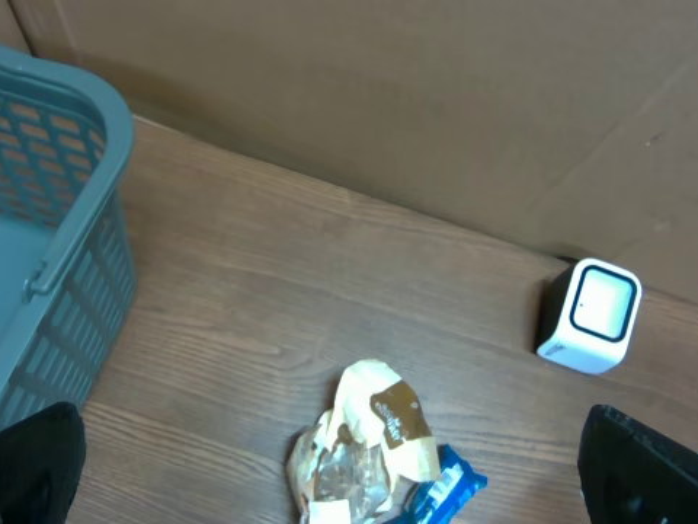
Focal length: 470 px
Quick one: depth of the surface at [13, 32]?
0.649 metres

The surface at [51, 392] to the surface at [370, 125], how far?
0.448 metres

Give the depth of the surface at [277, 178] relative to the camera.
0.680 metres

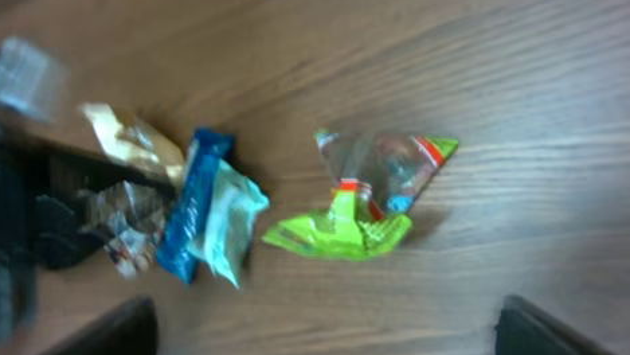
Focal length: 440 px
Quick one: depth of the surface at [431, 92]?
0.406 metres

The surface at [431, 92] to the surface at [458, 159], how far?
0.068 metres

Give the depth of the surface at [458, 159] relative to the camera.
0.394 metres

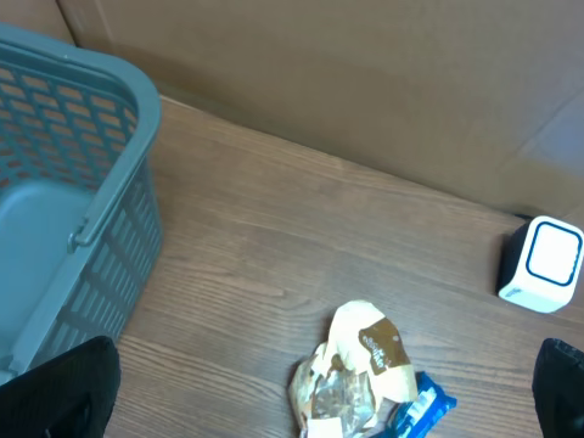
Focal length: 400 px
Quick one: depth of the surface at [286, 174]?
0.666 metres

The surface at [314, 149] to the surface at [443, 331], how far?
0.365 metres

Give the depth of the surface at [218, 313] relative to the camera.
0.558 metres

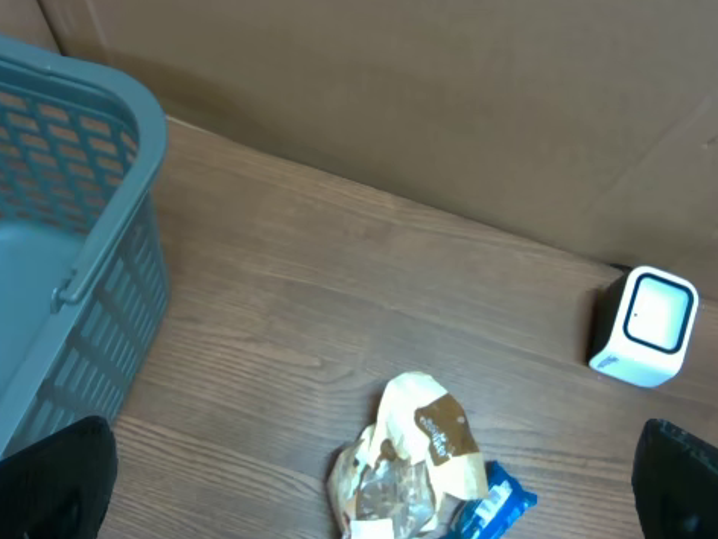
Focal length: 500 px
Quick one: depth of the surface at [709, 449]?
0.073 metres

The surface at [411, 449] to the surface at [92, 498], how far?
0.442 metres

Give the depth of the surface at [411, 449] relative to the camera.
0.492 metres

